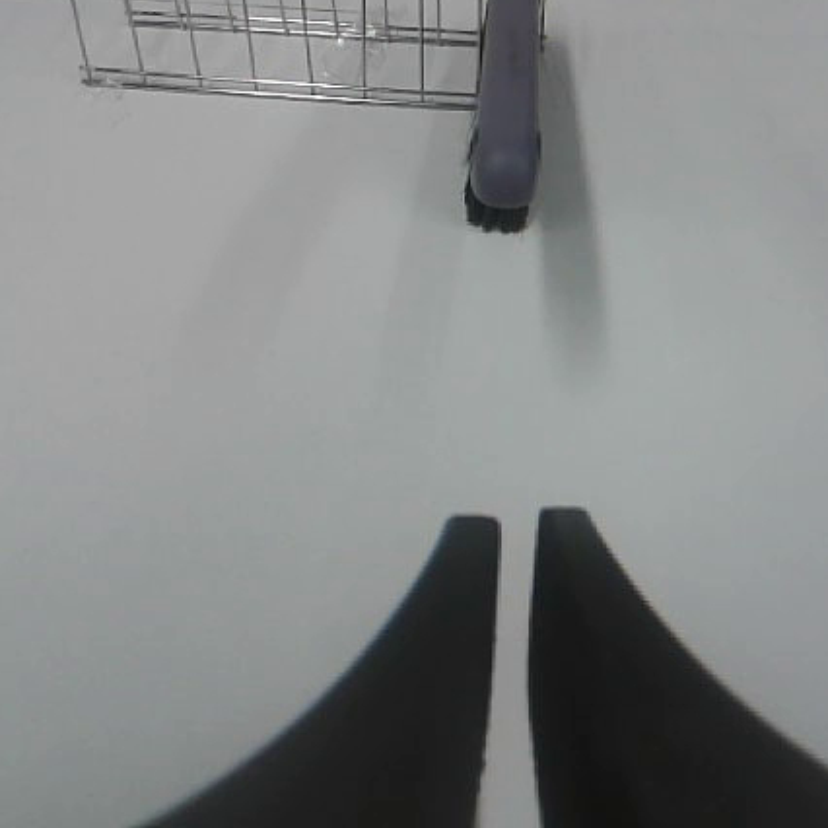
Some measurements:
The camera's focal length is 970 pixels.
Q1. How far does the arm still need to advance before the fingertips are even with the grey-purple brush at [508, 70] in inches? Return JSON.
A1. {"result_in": 14.9}

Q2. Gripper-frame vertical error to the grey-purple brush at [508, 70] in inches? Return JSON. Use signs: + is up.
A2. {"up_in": 0.8}

